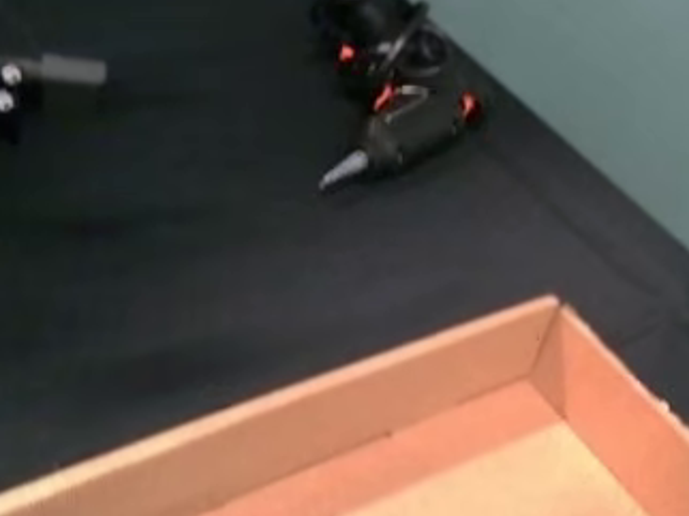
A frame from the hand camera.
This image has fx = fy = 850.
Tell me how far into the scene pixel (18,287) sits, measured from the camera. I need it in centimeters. 32.1 centimeters
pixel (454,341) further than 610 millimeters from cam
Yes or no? no
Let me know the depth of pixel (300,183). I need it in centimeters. 39.8 centimeters
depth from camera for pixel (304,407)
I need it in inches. 10.1 inches
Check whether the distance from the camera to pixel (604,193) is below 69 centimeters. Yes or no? yes
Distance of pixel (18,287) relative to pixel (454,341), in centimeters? 16.4 centimeters
